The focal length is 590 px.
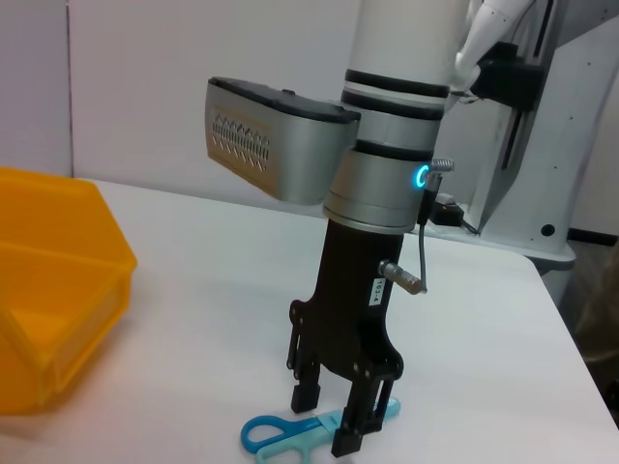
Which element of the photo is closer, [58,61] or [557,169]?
[58,61]

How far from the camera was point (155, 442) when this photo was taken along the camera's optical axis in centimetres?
38.1

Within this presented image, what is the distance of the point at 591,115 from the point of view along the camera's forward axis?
180.9cm

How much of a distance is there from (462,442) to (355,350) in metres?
0.14

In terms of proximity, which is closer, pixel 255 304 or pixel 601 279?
pixel 255 304

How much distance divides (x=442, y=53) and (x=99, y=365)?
32.7 centimetres

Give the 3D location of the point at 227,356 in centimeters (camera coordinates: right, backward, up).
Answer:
(-6.0, -47.2, -9.7)

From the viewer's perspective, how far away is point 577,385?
49.6 centimetres

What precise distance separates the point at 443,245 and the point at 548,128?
130.3 cm

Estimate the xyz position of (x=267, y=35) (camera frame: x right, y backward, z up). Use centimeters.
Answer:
(-4.2, -68.9, 23.2)

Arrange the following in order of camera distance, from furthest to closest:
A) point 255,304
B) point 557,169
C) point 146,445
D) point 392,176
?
point 557,169 > point 255,304 > point 146,445 > point 392,176

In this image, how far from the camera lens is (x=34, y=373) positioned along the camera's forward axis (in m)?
0.35

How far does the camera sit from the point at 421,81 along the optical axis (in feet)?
0.95

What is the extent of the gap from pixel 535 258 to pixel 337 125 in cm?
187.2

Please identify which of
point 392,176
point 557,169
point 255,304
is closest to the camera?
point 392,176

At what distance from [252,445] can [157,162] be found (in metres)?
0.48

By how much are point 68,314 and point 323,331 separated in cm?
24.0

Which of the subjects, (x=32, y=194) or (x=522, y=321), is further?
(x=522, y=321)

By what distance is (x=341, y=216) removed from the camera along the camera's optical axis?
321mm

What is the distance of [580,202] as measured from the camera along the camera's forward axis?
275.0cm

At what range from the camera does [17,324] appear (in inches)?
13.46

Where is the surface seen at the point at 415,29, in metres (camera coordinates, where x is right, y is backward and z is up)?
(0.053, -0.281, 0.097)

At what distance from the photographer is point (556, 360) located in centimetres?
52.8
